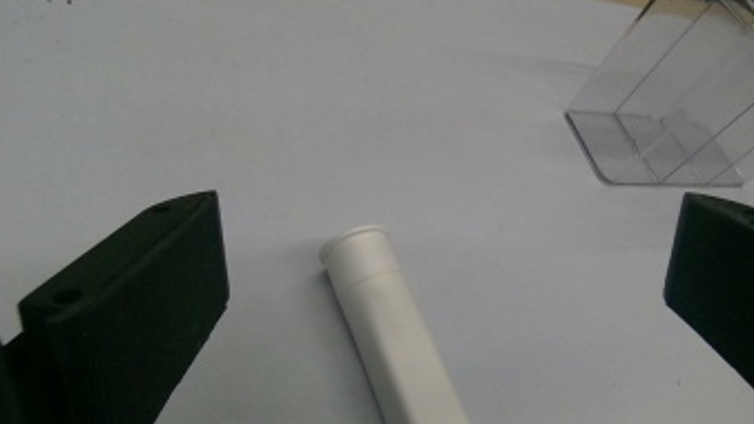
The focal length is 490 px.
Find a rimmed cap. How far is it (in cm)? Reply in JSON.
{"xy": [360, 255], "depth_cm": 16.7}
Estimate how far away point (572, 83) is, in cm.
32.5
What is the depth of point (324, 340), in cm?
16.8
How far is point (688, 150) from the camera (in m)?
0.260
